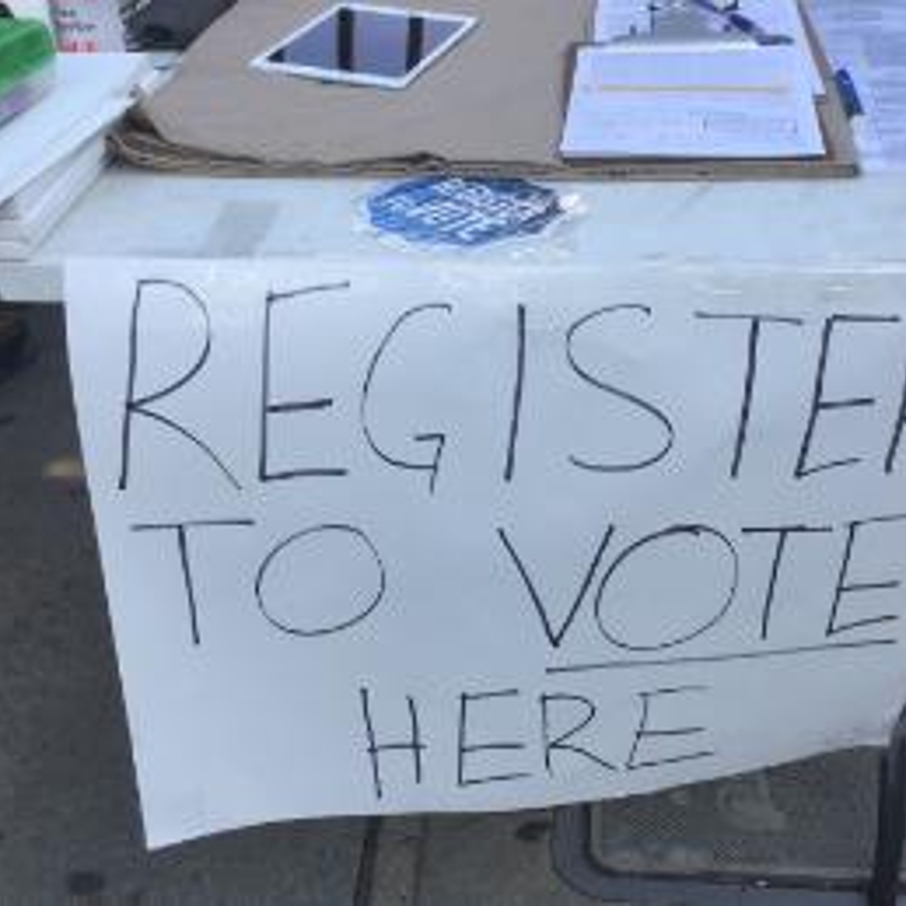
Tell me how long the blue sticker is, end to end.

about 0.5 ft

